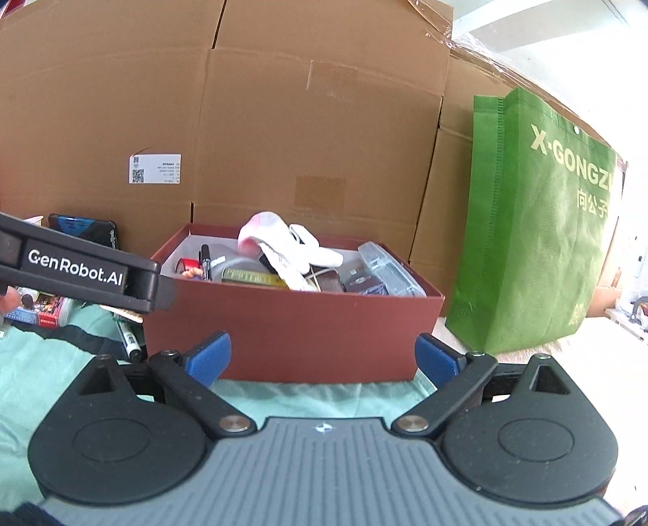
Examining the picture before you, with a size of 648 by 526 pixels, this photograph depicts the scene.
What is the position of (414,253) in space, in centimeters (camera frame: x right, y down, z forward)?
(14.4, -2.1, 47.7)

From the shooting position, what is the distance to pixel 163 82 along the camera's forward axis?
30.3 centimetres

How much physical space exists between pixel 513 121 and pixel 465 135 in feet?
0.372

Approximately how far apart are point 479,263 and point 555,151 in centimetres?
19.8

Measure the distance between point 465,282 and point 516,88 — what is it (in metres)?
0.288

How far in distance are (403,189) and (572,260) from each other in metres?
0.292

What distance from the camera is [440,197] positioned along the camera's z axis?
1.460 ft

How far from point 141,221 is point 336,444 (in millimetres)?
428

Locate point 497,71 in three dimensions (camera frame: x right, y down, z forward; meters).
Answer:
(0.297, -0.339, 0.378)

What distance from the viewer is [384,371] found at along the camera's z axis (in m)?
0.301

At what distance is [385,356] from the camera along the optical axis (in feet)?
0.963

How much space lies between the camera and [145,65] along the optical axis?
285mm

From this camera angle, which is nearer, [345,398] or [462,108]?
[345,398]

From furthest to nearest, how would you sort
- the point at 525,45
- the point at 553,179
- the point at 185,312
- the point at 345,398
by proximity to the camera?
the point at 525,45, the point at 553,179, the point at 345,398, the point at 185,312

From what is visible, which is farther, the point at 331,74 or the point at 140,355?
the point at 331,74

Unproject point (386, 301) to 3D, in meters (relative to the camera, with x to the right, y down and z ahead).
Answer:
(0.054, 0.031, 0.266)

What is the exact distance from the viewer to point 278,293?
0.799ft

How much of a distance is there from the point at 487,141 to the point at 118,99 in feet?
1.711

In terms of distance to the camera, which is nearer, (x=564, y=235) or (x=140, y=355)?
(x=140, y=355)

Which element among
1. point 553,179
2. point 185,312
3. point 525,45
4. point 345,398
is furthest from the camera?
point 525,45

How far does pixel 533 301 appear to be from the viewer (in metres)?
0.341

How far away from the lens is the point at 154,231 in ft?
1.248

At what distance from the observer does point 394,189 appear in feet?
1.412
